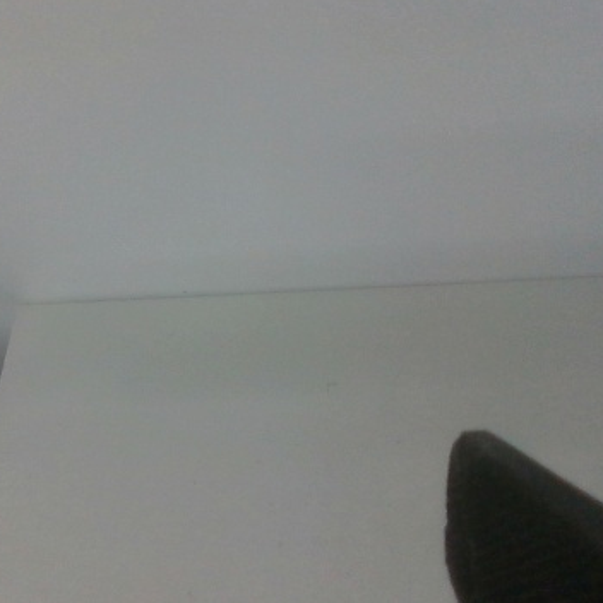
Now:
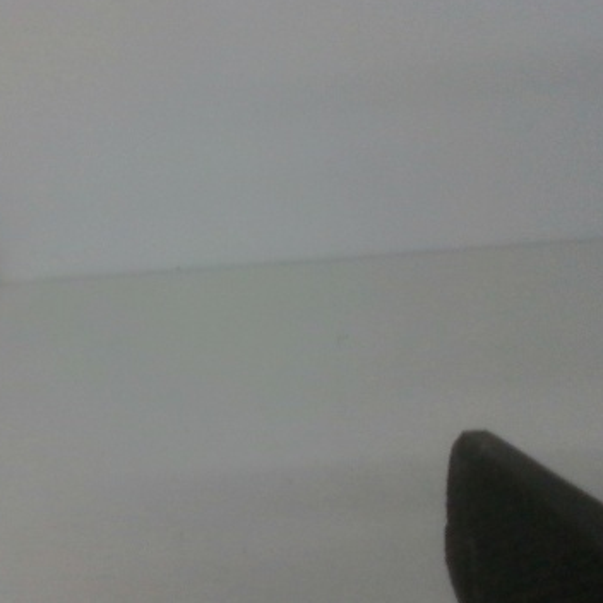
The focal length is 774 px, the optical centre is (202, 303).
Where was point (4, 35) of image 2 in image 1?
[20, 99]
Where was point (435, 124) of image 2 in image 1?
[432, 176]
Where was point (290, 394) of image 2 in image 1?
[290, 447]
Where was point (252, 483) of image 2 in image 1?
[258, 543]
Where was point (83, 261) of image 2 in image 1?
[98, 283]
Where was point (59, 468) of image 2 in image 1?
[92, 521]
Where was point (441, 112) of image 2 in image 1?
[438, 166]
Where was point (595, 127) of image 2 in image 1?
[582, 180]
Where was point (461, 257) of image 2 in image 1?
[449, 286]
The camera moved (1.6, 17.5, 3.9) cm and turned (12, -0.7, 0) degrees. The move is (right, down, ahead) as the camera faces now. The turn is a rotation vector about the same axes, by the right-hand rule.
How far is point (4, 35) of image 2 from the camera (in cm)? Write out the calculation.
Match in image 1: (20, 99)
Lens distortion: small
With the camera's turn undone = (20, 99) rotated by (-12, 0.7, 0) degrees = (36, 266)
Disparity in y = 266 − 35 = 231 px
Pixels from centre = 266 − 303 = -37 px
Depth = (focal length × move down − pixels from centre × move ahead) ÷ disparity = (774 × 17.5 − (-37) × 3.9) ÷ 231 = (13545 − (-144.3)) ÷ 231 = 13689.3 ÷ 231 = 59.3 cm
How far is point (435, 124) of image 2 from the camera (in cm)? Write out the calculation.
Match in image 1: (432, 176)
Lens distortion: small
With the camera's turn undone = (432, 176) rotated by (-12, 0.7, 0) degrees = (439, 339)
Disparity in y = 339 − 124 = 215 px
Pixels from centre = 339 − 303 = 36 px
Depth = (focal length × move down − pixels from centre × move ahead) ÷ disparity = (774 × 17.5 − 36 × 3.9) ÷ 215 = (13545 − 140.4) ÷ 215 = 13404.6 ÷ 215 = 62.3 cm
